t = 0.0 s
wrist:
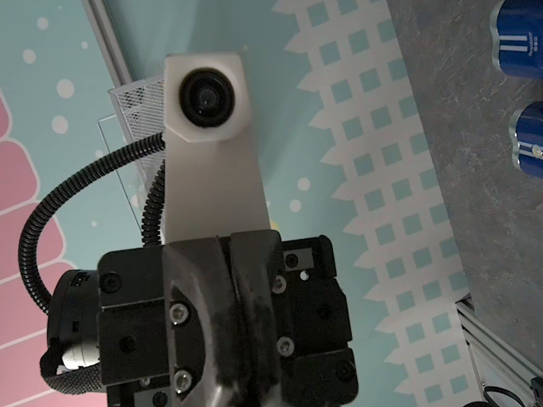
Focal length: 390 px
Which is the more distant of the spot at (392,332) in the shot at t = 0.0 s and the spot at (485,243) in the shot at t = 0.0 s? The spot at (392,332) in the shot at t = 0.0 s
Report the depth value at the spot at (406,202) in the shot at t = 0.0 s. 67.3cm
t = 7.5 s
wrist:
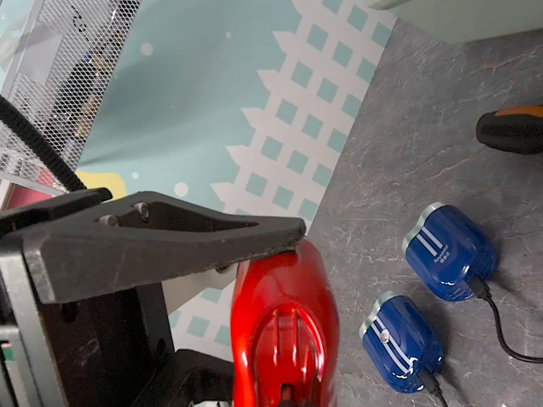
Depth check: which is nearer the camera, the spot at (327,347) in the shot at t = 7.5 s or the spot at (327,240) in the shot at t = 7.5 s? The spot at (327,347) in the shot at t = 7.5 s
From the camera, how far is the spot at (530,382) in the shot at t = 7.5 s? 21.8cm
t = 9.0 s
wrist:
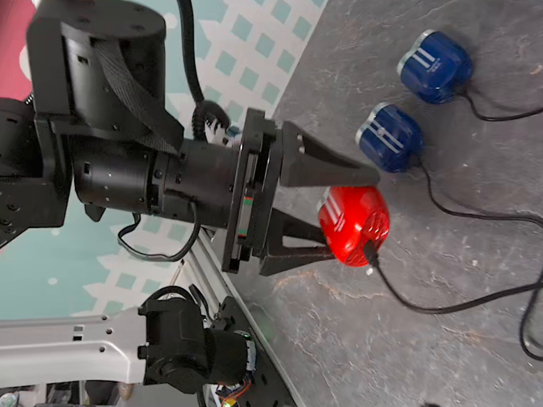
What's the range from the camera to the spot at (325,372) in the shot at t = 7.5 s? 10.1cm
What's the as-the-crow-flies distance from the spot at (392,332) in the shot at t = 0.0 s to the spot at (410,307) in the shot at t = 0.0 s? 5.4cm
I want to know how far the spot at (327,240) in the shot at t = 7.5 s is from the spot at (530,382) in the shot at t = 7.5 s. 31.8cm
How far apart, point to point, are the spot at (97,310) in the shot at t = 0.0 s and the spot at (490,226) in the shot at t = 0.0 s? 44.8cm
